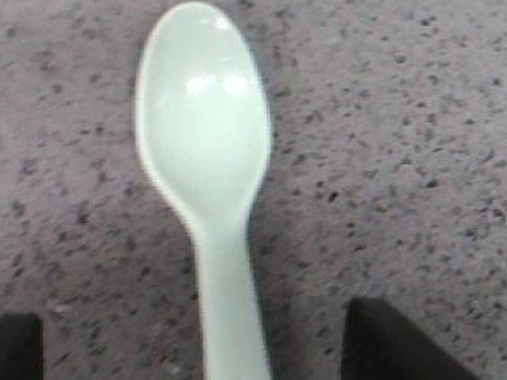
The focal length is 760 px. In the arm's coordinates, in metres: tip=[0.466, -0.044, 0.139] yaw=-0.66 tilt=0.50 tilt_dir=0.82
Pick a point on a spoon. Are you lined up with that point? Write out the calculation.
Spoon: pixel (202, 115)
Where the gripper would land: (174, 324)
Offset right in the picture ≈ 0.006 m
Offset up in the picture ≈ 0.048 m
Picture right, in the arm's axes = (cos(yaw), sin(yaw)) = (cos(-0.66), sin(-0.66)) = (0.790, -0.613)
Picture up, in the arm's axes = (-sin(yaw), cos(yaw)) = (0.613, 0.790)
Move = offset right × picture right + offset up × picture up = 0.006 × (0.790, -0.613) + 0.048 × (0.613, 0.790) = (0.034, 0.034) m
Goal = tip + move = (0.466, -0.044) + (0.034, 0.034) = (0.500, -0.010) m
Length of the move = √(0.034² + 0.034²) = 0.048 m
Lined up (within 0.02 m)? 0.048 ≥ 0.02, so no
